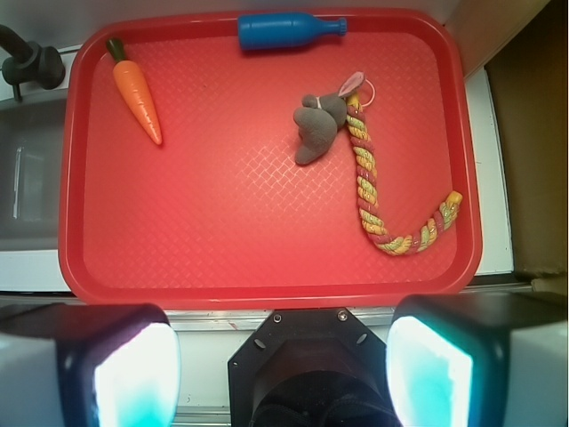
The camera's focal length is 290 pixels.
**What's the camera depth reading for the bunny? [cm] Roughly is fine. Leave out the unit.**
25

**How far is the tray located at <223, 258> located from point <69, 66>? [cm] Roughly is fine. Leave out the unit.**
29

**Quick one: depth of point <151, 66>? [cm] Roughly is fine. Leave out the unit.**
31

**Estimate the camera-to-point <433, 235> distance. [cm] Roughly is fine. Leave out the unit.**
27

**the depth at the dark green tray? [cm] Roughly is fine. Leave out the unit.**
dark green tray not found

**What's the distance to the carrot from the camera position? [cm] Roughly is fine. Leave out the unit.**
29

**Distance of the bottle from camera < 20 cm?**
no

